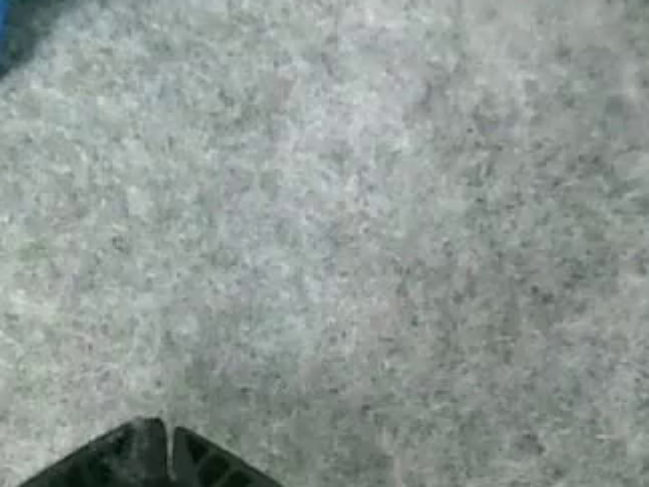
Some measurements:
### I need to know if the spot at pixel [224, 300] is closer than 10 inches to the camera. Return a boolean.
True

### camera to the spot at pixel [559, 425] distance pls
5.6 inches, roughly.

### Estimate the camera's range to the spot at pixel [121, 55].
Somewhere near 5.6 inches.

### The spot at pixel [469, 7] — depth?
Roughly 5.9 inches.

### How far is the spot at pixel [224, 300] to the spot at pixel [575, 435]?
The distance is about 2.3 inches.

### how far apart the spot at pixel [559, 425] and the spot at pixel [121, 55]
They're about 3.5 inches apart.

